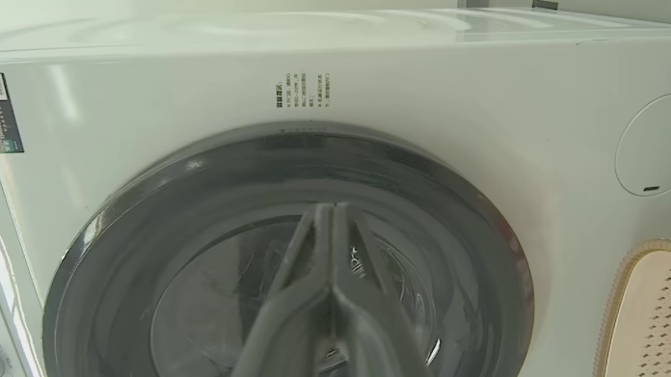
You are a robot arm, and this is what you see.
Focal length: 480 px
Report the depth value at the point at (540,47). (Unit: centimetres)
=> 42.7 centimetres
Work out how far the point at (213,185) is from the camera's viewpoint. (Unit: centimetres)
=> 42.4 centimetres
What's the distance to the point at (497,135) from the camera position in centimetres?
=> 45.4 centimetres
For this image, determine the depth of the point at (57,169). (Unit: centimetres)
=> 42.4 centimetres
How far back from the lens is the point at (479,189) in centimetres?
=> 47.3 centimetres
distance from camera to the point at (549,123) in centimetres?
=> 45.5 centimetres
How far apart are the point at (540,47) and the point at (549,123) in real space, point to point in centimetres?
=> 7.5 centimetres
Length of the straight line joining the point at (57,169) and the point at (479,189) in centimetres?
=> 39.5 centimetres
